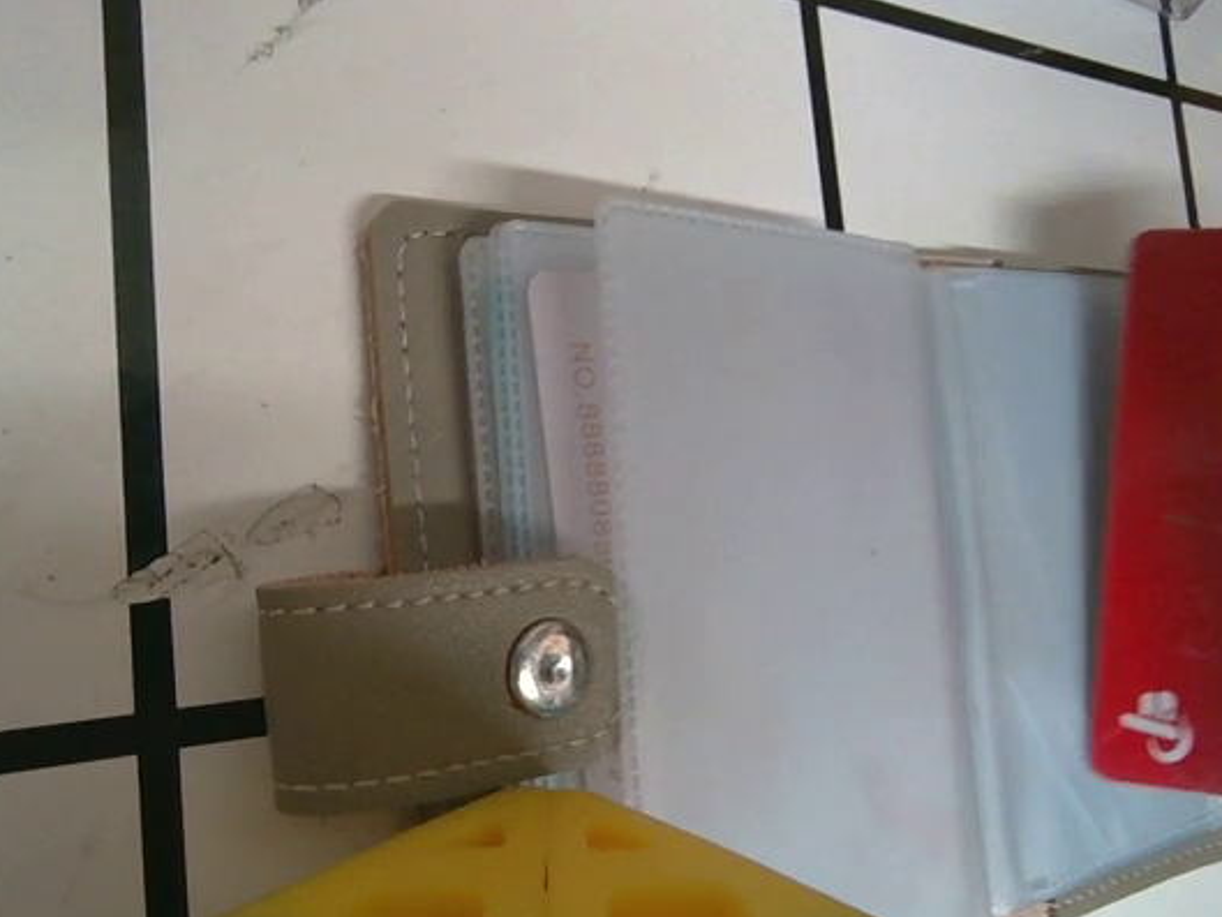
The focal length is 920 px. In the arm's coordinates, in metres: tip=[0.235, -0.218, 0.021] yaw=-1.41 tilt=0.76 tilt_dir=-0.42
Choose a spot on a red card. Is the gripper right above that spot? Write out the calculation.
Red card: pixel (1186, 567)
Where the gripper would land: (494, 813)
Offset right in the picture: about 0.100 m
Offset up in the picture: about 0.030 m
Picture right, in the arm's axes = (cos(yaw), sin(yaw)) = (cos(-1.41), sin(-1.41)) = (0.160, -0.987)
Picture up, in the arm's axes = (-sin(yaw), cos(yaw)) = (0.987, 0.160)
Move = offset right * picture right + offset up * picture up = 0.100 * (0.160, -0.987) + 0.030 * (0.987, 0.160) = (0.046, -0.094) m
Goal = tip + move = (0.235, -0.218) + (0.046, -0.094) = (0.281, -0.312) m
Distance to move = sqrt(0.046^2 + (-0.094)^2) = 0.105 m
Lined up (within 0.02 m)? 0.105 >= 0.02, so no
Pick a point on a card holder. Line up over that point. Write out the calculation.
Card holder: pixel (791, 590)
Where the gripper would land: (494, 813)
Offset right in the picture: about 0.035 m
Offset up in the picture: about 0.026 m
Picture right, in the arm's axes = (cos(yaw), sin(yaw)) = (cos(-1.41), sin(-1.41)) = (0.160, -0.987)
Picture up, in the arm's axes = (-sin(yaw), cos(yaw)) = (0.987, 0.160)
Move = offset right * picture right + offset up * picture up = 0.035 * (0.160, -0.987) + 0.026 * (0.987, 0.160) = (0.031, -0.030) m
Goal = tip + move = (0.235, -0.218) + (0.031, -0.030) = (0.266, -0.248) m
Distance to move = sqrt(0.031^2 + (-0.030)^2) = 0.043 m
Lined up before the move (within 0.02 m)? 0.043 >= 0.02, so no
